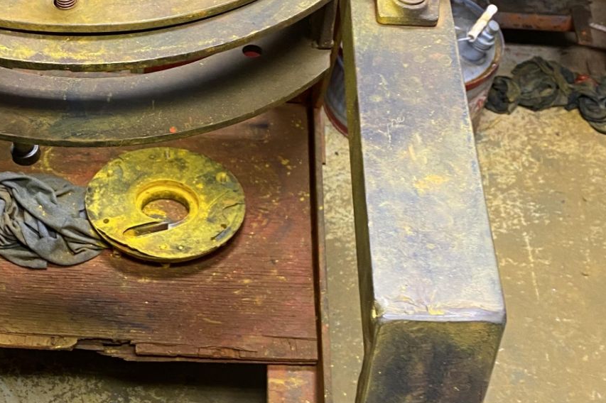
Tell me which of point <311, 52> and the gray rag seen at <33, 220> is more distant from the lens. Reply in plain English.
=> Of the pair point <311, 52> and the gray rag seen at <33, 220>, the one farther out is the gray rag seen at <33, 220>.
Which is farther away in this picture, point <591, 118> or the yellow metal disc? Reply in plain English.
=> As for point <591, 118> and the yellow metal disc, the farther away is point <591, 118>.
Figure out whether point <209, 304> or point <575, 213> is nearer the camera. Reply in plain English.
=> Of point <575, 213> and point <209, 304>, the camera is closer to point <209, 304>.
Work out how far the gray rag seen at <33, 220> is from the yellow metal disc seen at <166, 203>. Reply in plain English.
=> In the real scene, the gray rag seen at <33, 220> and the yellow metal disc seen at <166, 203> are separated by 0.18 metres, point to point.
